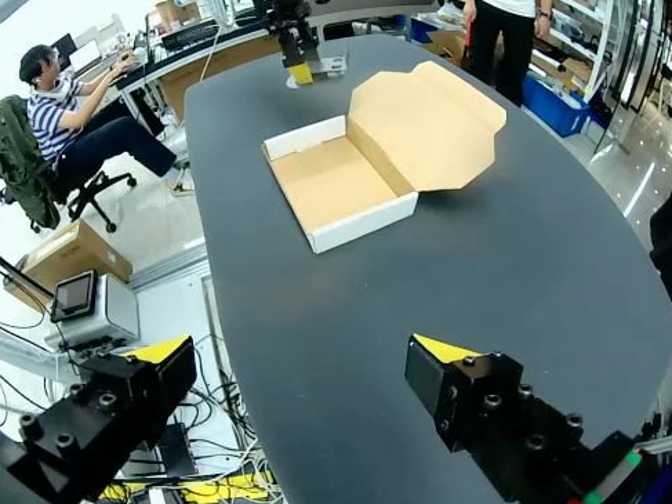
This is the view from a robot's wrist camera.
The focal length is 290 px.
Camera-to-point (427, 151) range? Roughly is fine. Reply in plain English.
In camera coordinates, point (427, 151) has a depth of 14 inches.
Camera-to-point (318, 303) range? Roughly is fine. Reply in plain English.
In camera coordinates, point (318, 303) has a depth of 12 inches.
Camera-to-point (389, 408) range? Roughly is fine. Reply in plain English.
In camera coordinates, point (389, 408) has a depth of 10 inches.
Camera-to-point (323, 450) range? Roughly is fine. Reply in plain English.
In camera coordinates, point (323, 450) has a depth of 9 inches.
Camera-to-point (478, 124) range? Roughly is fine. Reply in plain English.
In camera coordinates, point (478, 124) has a depth of 13 inches.
